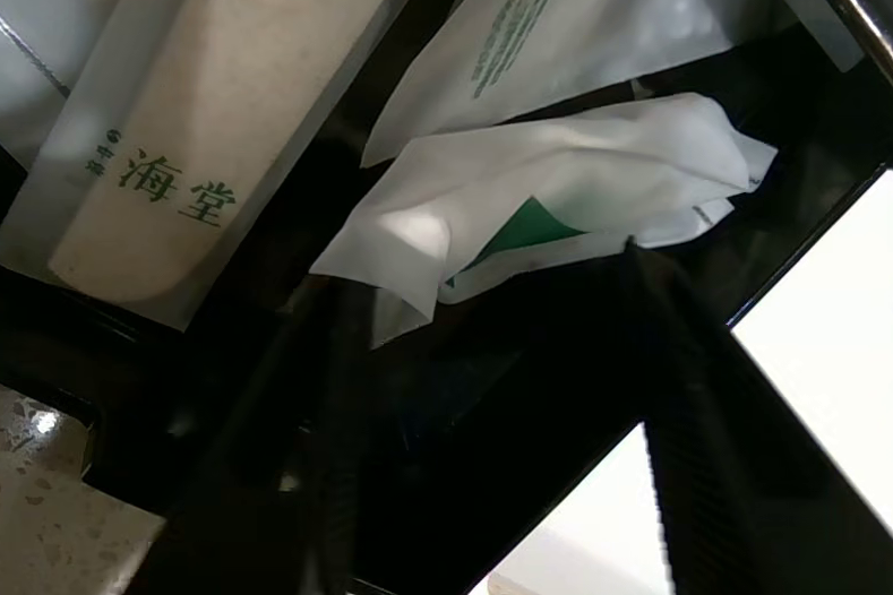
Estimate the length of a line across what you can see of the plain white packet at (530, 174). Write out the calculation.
Physical size ≈ 2.8 cm
Opposite edges: (513, 124), (560, 262)
Size in the image = √((560 − 513)² + (262 − 124)²) = 146 px
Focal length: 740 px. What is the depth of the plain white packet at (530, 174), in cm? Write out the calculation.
Distance from the camera = focal length × physical size ÷ size in the image = 740 × 2.8 ÷ 146 = 14.2 cm
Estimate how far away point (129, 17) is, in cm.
12.1
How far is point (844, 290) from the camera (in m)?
0.399
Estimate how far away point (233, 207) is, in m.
0.141
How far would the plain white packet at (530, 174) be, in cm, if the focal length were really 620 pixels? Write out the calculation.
Distance from the camera = focal length × physical size ÷ size in the image = 620 × 2.8 ÷ 146 = 11.9 cm
